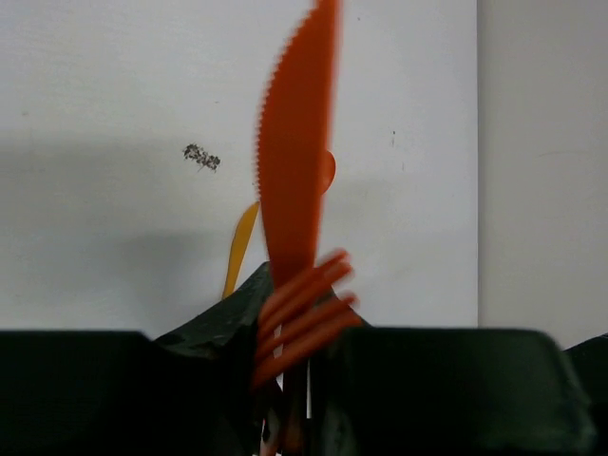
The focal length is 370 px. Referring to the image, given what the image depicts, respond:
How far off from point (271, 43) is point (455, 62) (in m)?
0.387

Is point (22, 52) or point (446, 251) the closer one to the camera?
point (22, 52)

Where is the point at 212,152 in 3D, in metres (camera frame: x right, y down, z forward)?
(-0.067, -0.057, 0.271)

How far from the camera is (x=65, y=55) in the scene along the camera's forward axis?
0.201 meters

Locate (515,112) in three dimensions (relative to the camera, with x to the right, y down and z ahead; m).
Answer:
(0.355, -0.199, 0.620)

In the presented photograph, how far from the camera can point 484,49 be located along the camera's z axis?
64.1cm

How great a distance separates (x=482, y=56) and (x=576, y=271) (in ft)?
1.286

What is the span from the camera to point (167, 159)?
0.247 m

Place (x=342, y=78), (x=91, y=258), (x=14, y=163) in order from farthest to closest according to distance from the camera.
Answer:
(x=342, y=78) > (x=91, y=258) > (x=14, y=163)

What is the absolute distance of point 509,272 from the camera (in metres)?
0.659

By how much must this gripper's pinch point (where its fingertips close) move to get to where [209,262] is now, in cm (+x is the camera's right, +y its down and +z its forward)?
(-6.3, 0.6, 12.4)

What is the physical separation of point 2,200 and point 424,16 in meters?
0.514

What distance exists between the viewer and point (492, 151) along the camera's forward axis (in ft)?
2.138

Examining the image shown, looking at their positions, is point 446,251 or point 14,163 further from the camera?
point 446,251

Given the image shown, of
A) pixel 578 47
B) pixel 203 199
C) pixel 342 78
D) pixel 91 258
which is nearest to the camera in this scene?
pixel 91 258

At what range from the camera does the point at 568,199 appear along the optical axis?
1.918 feet

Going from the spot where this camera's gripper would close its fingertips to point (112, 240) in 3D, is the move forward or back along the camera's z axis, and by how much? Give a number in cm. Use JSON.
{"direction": "forward", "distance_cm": 7.5}

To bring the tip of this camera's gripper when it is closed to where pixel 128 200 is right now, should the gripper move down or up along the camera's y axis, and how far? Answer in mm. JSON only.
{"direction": "up", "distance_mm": 36}

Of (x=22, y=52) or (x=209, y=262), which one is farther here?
(x=209, y=262)

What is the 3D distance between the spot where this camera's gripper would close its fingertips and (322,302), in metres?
0.051

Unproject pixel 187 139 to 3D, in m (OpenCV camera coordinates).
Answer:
(-0.080, -0.064, 0.256)

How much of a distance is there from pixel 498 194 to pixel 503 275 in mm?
147

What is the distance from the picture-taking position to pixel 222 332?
0.266 ft

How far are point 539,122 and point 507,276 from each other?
0.267 m

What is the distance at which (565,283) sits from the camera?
0.602 meters

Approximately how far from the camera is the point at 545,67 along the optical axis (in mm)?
582

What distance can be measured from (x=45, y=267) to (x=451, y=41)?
0.596 metres
